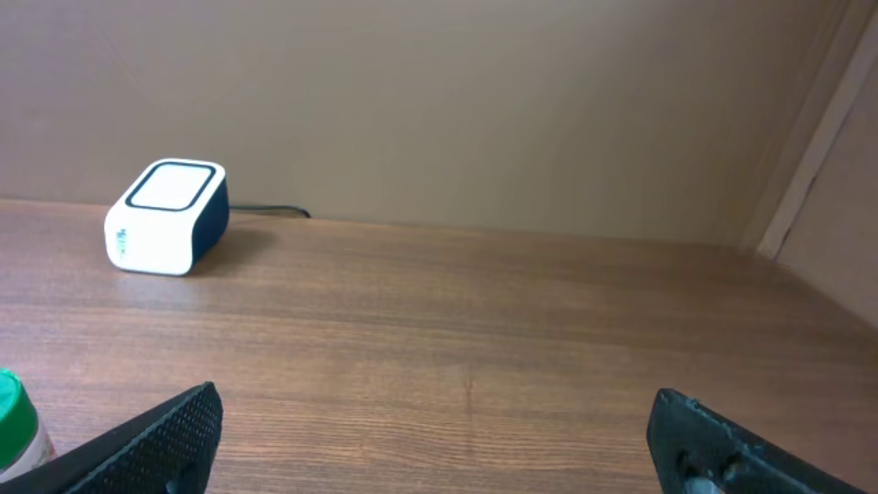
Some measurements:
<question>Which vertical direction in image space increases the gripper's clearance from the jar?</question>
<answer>up</answer>
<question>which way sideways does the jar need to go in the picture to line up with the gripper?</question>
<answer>right</answer>
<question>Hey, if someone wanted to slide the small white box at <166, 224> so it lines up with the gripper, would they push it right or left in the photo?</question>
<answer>right</answer>
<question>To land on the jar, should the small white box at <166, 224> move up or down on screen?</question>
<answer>down</answer>
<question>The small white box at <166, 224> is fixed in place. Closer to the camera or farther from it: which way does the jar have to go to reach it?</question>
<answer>farther</answer>
